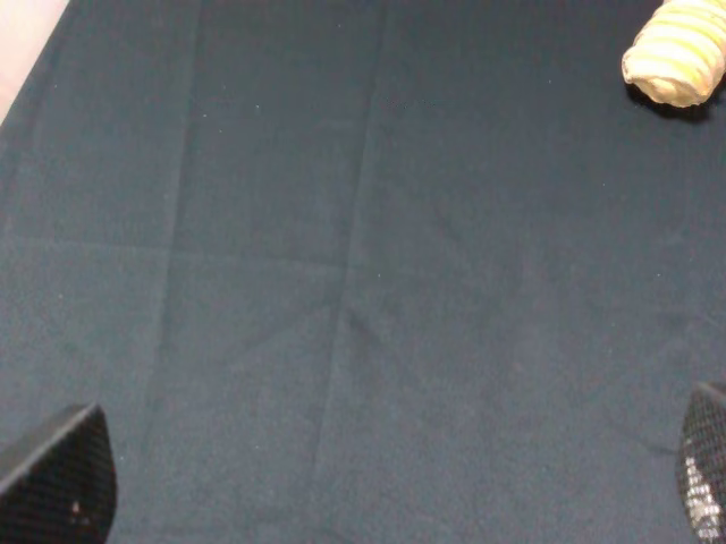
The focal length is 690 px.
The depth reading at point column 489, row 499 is 335 millimetres.
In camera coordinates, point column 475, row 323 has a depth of 384 millimetres.
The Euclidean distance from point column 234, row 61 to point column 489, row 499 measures 329 millimetres.
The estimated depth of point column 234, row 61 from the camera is 480 millimetres.
